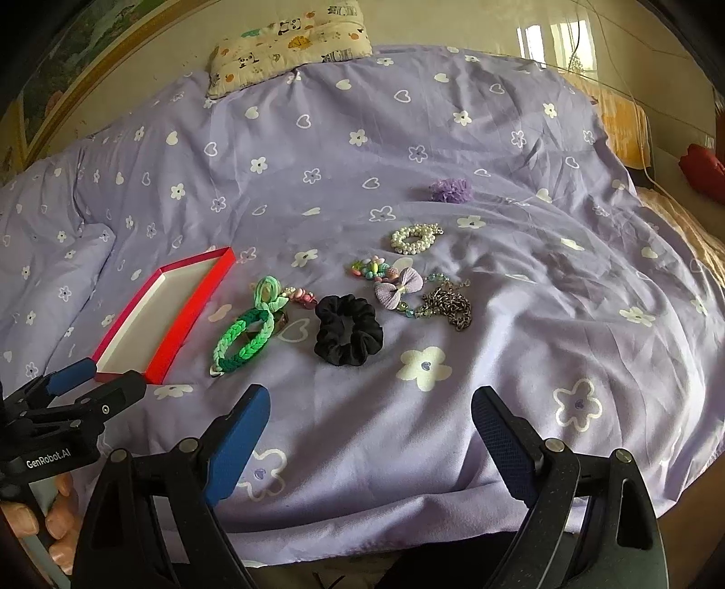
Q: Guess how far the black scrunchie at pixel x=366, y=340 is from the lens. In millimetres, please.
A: Roughly 222 millimetres.
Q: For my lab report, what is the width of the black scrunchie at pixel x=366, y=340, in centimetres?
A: Roughly 5.3 centimetres.
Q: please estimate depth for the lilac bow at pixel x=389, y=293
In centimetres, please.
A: Roughly 27.3 centimetres.
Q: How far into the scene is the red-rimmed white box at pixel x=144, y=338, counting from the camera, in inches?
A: Roughly 13.4 inches.
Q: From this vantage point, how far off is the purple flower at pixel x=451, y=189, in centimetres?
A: Roughly 42.2 centimetres.
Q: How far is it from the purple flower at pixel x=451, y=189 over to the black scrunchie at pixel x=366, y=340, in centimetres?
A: Roughly 33.5 centimetres.
